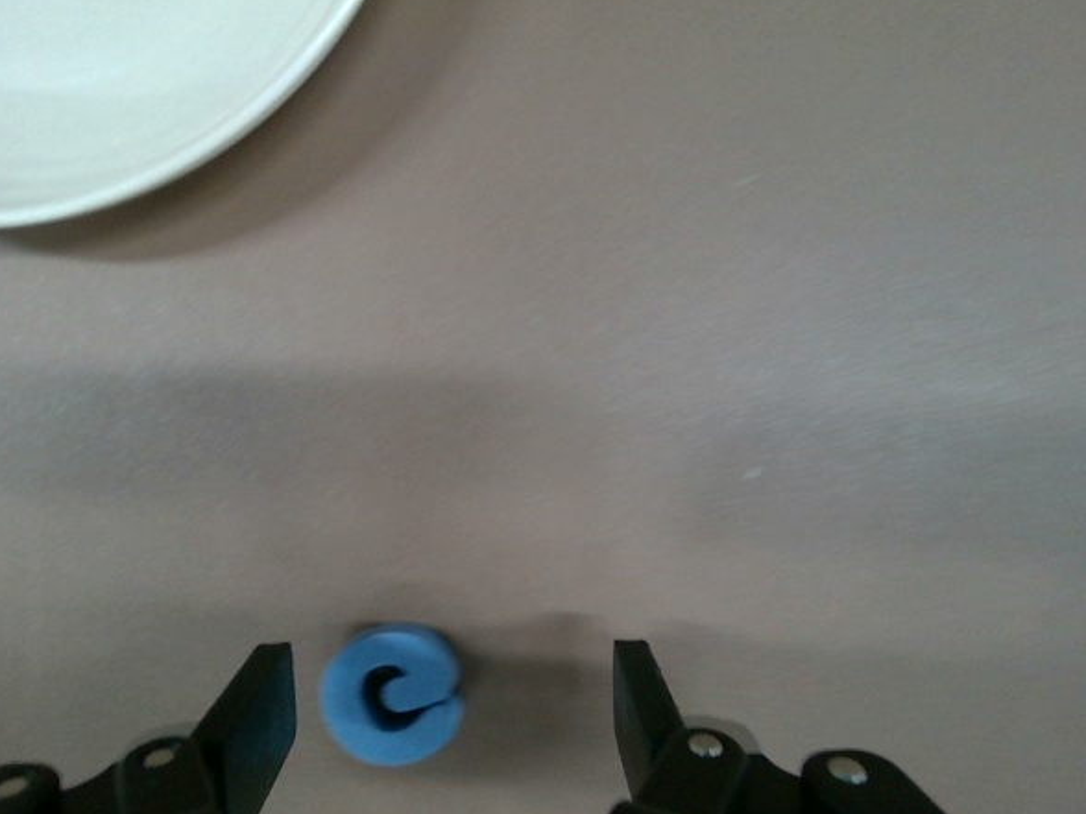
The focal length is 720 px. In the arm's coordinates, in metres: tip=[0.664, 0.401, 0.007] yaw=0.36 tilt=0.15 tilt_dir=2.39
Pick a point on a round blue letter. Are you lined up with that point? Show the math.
Round blue letter: pixel (392, 694)
Going straight down, the gripper lands at: (453, 662)
Error right in the image ~ -0.015 m
Error up in the image ~ -0.007 m
Image right, in the arm's axes = (cos(yaw), sin(yaw)) = (cos(0.36), sin(0.36)) = (0.936, 0.352)
Image up, in the arm's axes = (-sin(yaw), cos(yaw)) = (-0.352, 0.936)
Move = error right * image right + error up * image up = -0.015 * (0.936, 0.352) + (-0.007) * (-0.352, 0.936) = (-0.012, -0.012) m
New position = tip + move = (0.664, 0.401) + (-0.012, -0.012) = (0.652, 0.389) m
Length of the move = sqrt((-0.012)**2 + (-0.012)**2) = 0.017 m
Lined up (within 0.02 m)? 0.017 < 0.02, so yes
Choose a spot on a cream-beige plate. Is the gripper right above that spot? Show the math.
Cream-beige plate: pixel (87, 89)
Going straight down, the gripper lands at: (453, 662)
Error right in the image ~ -0.091 m
Error up in the image ~ 0.140 m
Image right, in the arm's axes = (cos(yaw), sin(yaw)) = (cos(0.36), sin(0.36)) = (0.936, 0.352)
Image up, in the arm's axes = (-sin(yaw), cos(yaw)) = (-0.352, 0.936)
Move = error right * image right + error up * image up = -0.091 * (0.936, 0.352) + 0.140 * (-0.352, 0.936) = (-0.134, 0.099) m
New position = tip + move = (0.664, 0.401) + (-0.134, 0.099) = (0.530, 0.500) m
Length of the move = sqrt((-0.134)**2 + 0.099**2) = 0.167 m
Lined up (within 0.02 m)? 0.167 >= 0.02, so no
